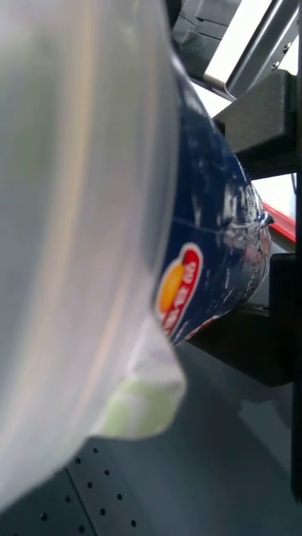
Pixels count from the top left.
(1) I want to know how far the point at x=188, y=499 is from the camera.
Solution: 22.4 centimeters
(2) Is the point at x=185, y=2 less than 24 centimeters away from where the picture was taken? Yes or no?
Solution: no
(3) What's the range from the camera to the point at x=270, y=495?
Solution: 19.9 centimeters
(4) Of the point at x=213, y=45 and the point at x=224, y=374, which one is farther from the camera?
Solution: the point at x=213, y=45
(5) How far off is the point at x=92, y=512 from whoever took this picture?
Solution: 20.5 centimeters
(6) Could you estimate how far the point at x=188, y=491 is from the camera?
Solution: 22.6 centimeters
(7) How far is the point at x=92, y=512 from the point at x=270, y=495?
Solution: 13.4 centimeters
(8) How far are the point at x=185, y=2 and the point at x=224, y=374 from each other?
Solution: 51.7 centimeters
